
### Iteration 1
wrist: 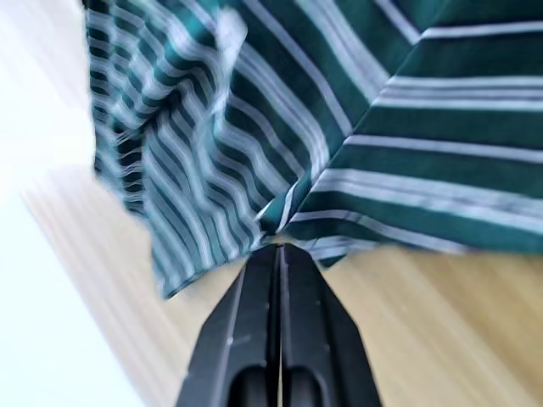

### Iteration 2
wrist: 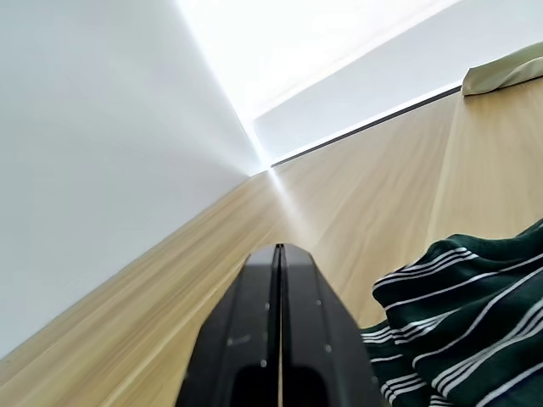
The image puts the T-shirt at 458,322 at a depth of 6 inches.
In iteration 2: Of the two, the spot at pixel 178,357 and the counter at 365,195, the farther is the counter at 365,195.
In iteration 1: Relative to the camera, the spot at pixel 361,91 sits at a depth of 5 inches.
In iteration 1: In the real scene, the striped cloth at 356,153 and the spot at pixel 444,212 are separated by 2 inches, point to point.
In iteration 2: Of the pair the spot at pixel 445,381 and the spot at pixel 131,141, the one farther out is the spot at pixel 131,141.
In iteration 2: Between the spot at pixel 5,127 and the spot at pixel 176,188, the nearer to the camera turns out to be the spot at pixel 5,127.
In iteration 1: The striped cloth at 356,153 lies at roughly 5 inches from the camera.
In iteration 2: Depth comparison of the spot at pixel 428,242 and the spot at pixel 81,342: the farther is the spot at pixel 81,342.
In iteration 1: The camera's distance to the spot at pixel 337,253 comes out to 6 inches.
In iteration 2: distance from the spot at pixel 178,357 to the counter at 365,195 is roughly 12 inches
